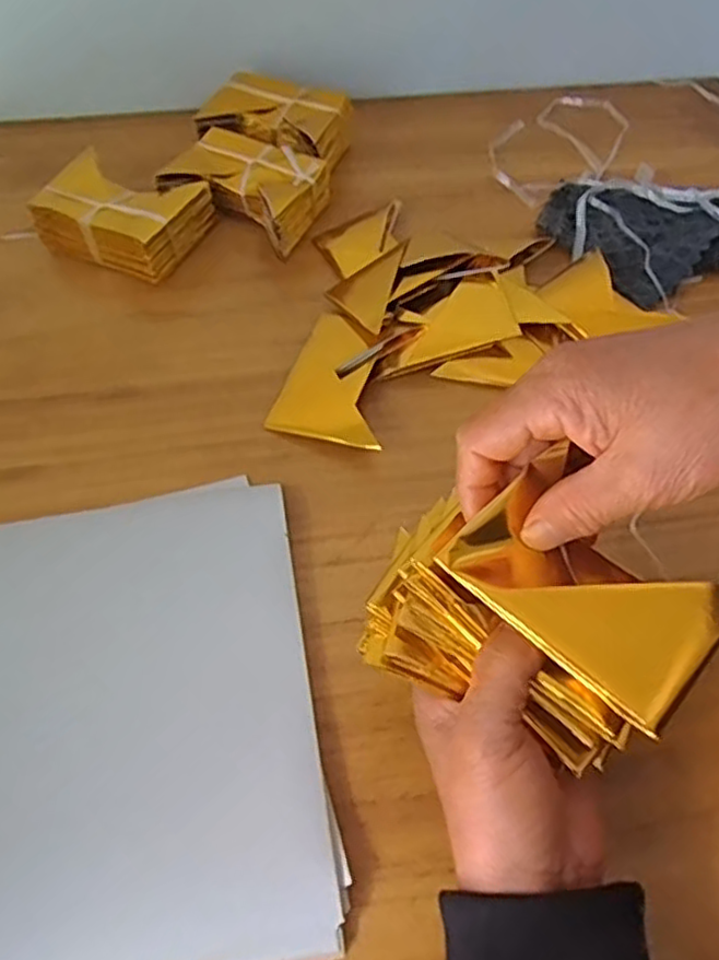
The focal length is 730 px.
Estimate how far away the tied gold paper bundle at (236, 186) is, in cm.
53.3
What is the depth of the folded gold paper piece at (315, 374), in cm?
44.7
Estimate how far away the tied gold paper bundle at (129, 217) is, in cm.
51.3
